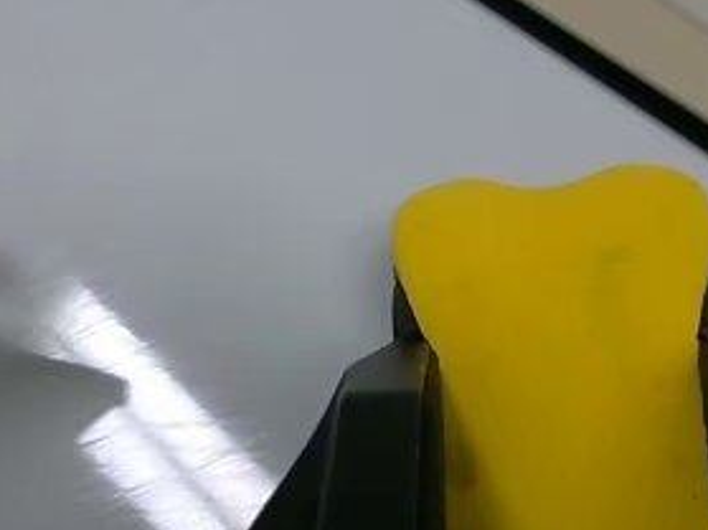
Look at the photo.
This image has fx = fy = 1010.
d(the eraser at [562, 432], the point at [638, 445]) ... 0.7 cm.
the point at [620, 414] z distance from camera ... 9.3 cm.
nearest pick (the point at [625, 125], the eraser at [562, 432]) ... The eraser at [562, 432].
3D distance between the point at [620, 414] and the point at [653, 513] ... 1.0 cm.
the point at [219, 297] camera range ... 12.2 cm.
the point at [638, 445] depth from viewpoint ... 9.1 cm.
